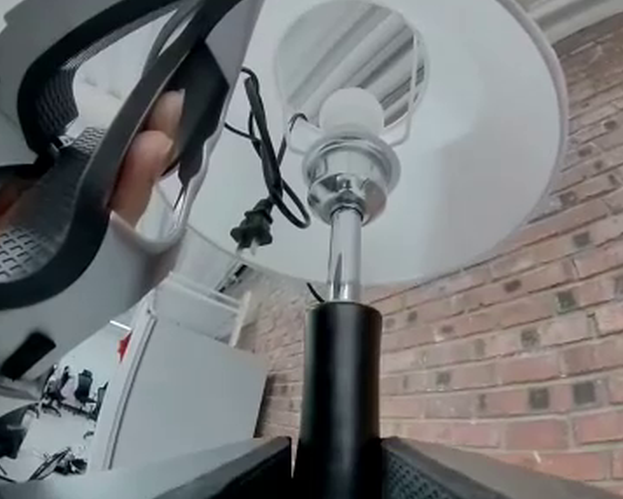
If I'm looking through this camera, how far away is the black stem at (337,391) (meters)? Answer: 0.087 meters
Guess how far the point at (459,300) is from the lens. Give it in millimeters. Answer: 562 millimeters
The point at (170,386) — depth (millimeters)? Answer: 789 millimeters
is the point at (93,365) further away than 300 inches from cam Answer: no
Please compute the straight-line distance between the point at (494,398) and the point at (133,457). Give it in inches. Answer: 41.1 inches
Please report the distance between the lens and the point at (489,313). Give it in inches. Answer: 18.9 inches
